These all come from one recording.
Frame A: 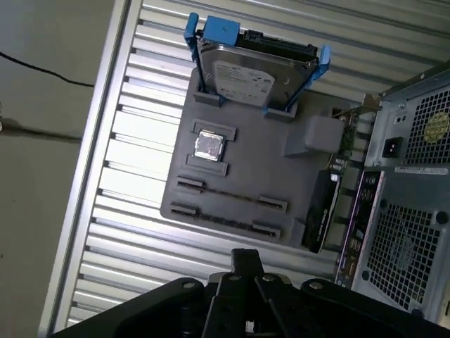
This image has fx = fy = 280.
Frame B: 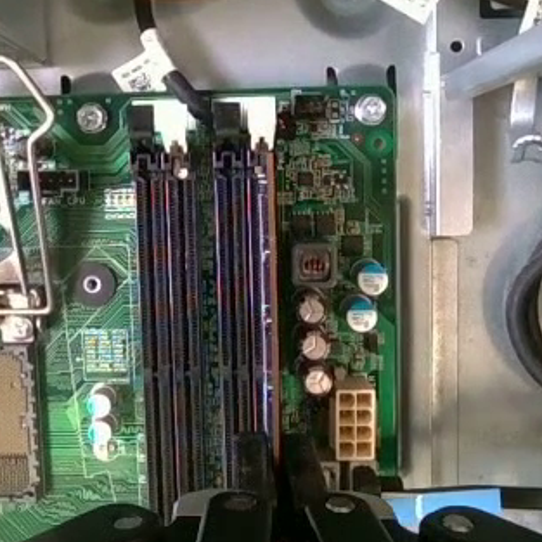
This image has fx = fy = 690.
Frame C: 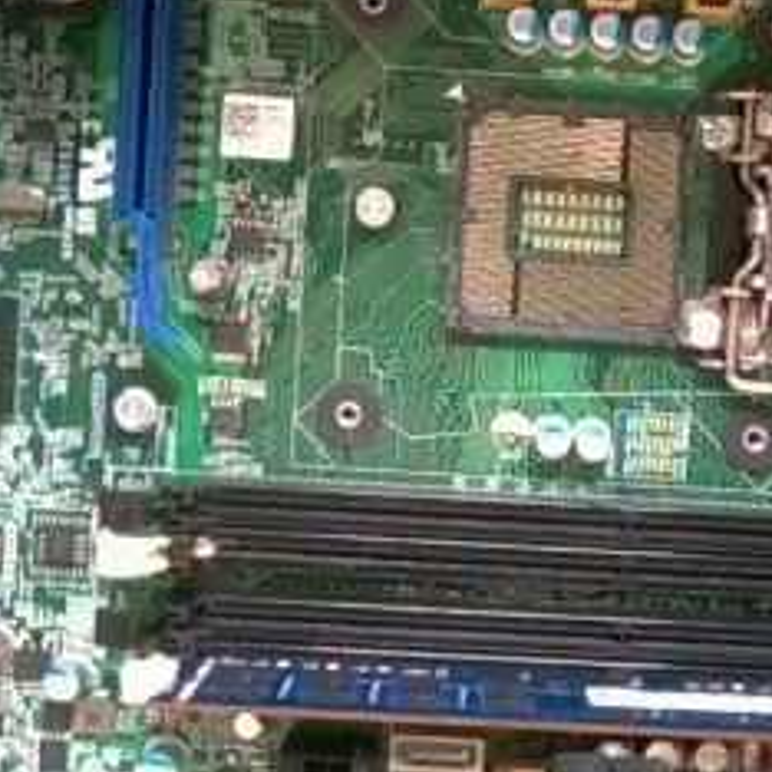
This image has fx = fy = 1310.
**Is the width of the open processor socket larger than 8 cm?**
no

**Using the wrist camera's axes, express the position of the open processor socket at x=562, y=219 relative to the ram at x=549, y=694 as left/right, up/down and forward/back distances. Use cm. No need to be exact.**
right: 0, up: 9, forward: 1

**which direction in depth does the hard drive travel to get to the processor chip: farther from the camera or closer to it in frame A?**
farther

